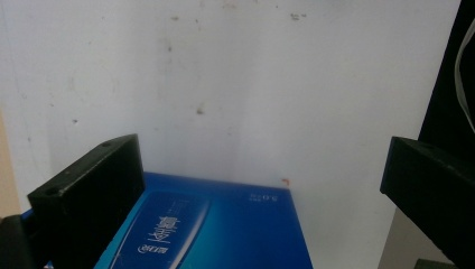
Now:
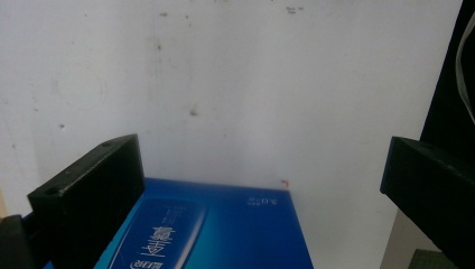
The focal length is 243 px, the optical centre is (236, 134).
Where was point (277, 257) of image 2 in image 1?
[276, 248]
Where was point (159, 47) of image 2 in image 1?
[170, 49]
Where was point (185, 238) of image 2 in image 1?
[189, 227]
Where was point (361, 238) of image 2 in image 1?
[359, 238]
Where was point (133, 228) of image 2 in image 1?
[140, 217]
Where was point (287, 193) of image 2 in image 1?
[287, 191]
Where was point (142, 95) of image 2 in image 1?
[152, 94]
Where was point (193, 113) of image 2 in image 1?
[199, 112]
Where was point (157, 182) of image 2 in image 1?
[163, 177]
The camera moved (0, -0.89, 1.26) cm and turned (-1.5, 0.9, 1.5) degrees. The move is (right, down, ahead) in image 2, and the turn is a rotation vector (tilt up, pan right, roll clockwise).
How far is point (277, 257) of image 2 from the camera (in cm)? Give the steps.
Match in image 1: (276, 248)
Lens distortion: small
With the camera's turn undone = (276, 248) rotated by (1.5, -0.9, -1.5) degrees = (274, 239)
Parallax in y = 239 - 257 = -18 px
Pixels from centre = 239 - 134 = 105 px
Depth = (focal length × move down - pixels from centre × move ahead) / parallax = (243 × (-0.89) - 105 × 1.26) / (-18) = (-216.27 - 132.3) / (-18) = -348.57 / (-18) = 19.4 cm
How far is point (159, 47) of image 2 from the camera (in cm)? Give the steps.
Match in image 1: (170, 49)
Lens distortion: small
With the camera's turn undone = (170, 49) rotated by (1.5, -0.9, -1.5) degrees = (163, 43)
Parallax in x = 163 - 159 = 4 px, too small to triangulate
Depth by eye ≈ 24.7 cm
